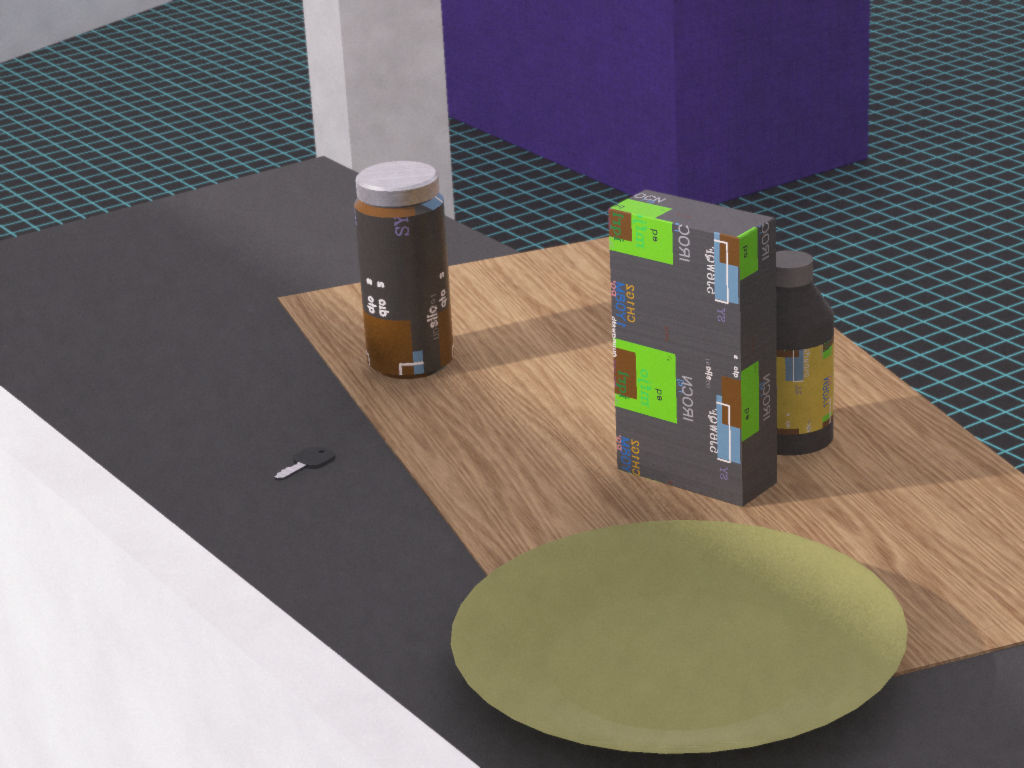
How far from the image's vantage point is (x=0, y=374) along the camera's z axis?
68.32 inches

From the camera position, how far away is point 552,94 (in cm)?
458.5

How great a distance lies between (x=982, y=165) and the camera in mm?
4518

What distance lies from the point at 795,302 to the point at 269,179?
69.6 cm

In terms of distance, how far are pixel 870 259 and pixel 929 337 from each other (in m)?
0.340

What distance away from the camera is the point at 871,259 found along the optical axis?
4.126 m

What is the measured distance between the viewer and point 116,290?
187.0cm

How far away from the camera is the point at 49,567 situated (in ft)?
2.635

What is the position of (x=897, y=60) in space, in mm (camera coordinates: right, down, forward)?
(815, -684, 5127)

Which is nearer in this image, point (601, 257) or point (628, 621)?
point (628, 621)

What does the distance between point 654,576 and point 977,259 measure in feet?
9.223

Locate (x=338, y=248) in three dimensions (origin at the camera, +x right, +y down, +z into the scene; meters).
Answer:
(-0.138, -0.108, 1.927)

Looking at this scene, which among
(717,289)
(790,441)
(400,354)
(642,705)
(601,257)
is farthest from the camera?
(601,257)

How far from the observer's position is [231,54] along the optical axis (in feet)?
17.754

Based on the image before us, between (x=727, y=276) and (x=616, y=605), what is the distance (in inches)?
8.16

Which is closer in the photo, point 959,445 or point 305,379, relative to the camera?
point 959,445

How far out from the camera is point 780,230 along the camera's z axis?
14.007ft

